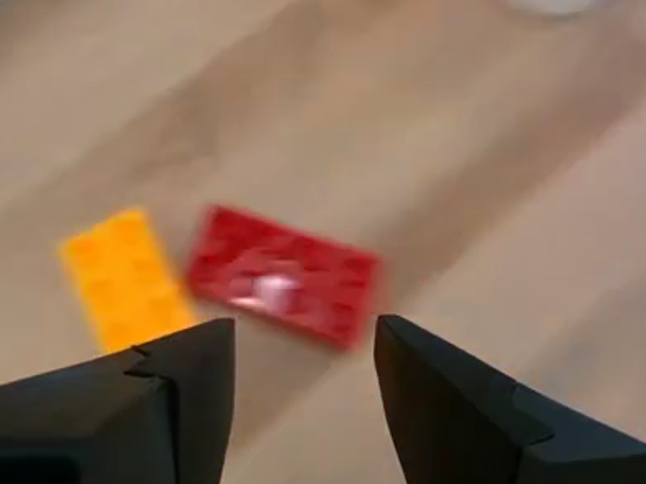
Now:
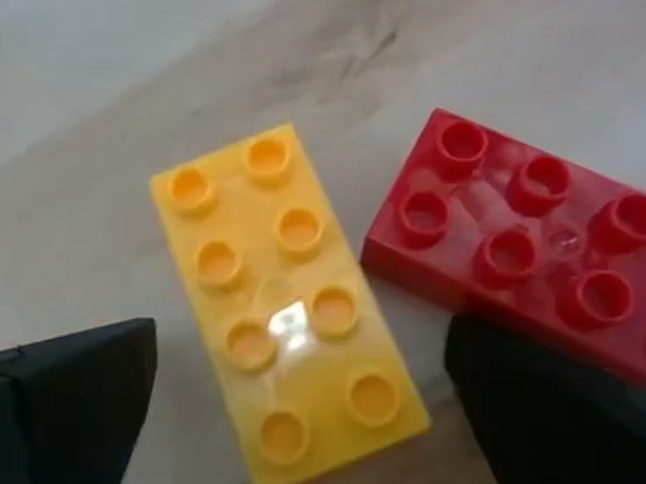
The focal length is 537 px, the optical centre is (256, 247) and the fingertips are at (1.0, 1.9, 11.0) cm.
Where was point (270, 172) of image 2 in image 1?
[129, 237]
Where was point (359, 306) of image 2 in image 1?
[173, 309]
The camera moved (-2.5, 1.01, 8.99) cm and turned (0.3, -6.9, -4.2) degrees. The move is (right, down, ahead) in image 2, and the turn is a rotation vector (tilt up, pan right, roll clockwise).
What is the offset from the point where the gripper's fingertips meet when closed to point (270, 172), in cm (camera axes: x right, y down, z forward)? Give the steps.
Same point in image 1: (129, 237)
Lens distortion: small
With the camera's turn undone = (129, 237) rotated by (-0.3, 6.9, 4.2) degrees = (197, 233)
Shift in x = 197 - 270 = -73 px
Pixels from centre = 197 - 256 = -59 px
Depth = (focal length · move right - pixels from centre · move ahead) / shift = (537 · (-2.5) - (-59) · 8.99) / (-73) = (-1342.5 - (-530.41)) / (-73) = -812.09 / (-73) = 11.1 cm
Right of the camera = (x - centre x) · depth / focal length = (270 - 256) · 11.1 / 537 = 0.3 cm
Down from the camera = (y - centre y) · depth / focal length = (172 - 247) · 11.1 / 537 = -1.6 cm
From the fingertips = (right, down, depth) - fingertips = (0.3, -1.6, 11.1) - (1.0, 1.9, 11.0) = (-0.7, -3.5, 0.1) cm
Is that point where the fingertips would close? no
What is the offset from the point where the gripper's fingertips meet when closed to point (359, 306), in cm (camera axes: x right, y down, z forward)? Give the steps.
Same point in image 1: (173, 309)
Lens distortion: small
With the camera's turn undone = (173, 309) rotated by (-0.3, 6.9, 4.2) degrees = (234, 307)
Shift in x = 234 - 359 = -125 px
Pixels from centre = 234 - 256 = -22 px
Depth = (focal length · move right - pixels from centre · move ahead) / shift = (537 · (-2.5) - (-22) · 8.99) / (-125) = (-1342.5 - (-197.78)) / (-125) = -1144.72 / (-125) = 9.2 cm
Right of the camera = (x - centre x) · depth / focal length = (359 - 256) · 9.2 / 537 = 1.8 cm
Down from the camera = (y - centre y) · depth / focal length = (306 - 247) · 9.2 / 537 = 1.0 cm
From the fingertips = (right, down, depth) - fingertips = (1.8, 1.0, 9.2) - (1.0, 1.9, 11.0) = (0.8, -0.9, -1.8) cm
Is that point where the fingertips would close? maybe
